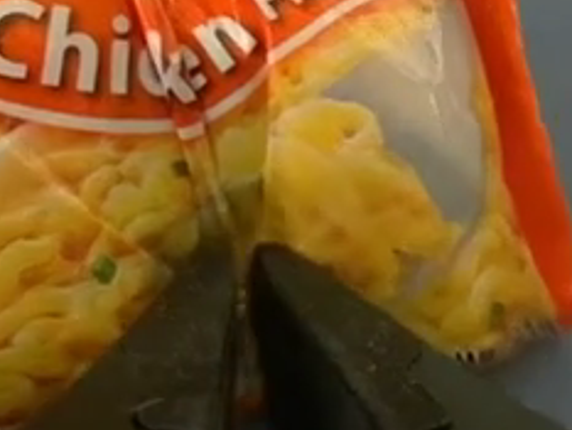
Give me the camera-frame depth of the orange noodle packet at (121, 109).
Roughly 10.0 cm from the viewpoint.
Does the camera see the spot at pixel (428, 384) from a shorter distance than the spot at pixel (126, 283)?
yes
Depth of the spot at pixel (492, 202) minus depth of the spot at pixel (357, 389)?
Around 4.5 cm deeper.
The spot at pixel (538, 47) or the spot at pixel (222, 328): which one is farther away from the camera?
The spot at pixel (538, 47) is the more distant one.
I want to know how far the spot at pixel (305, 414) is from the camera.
Maybe 8.1 cm.
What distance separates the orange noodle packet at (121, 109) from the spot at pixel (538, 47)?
roughly 9.0 cm
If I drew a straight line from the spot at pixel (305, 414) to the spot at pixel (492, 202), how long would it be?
~4.7 cm
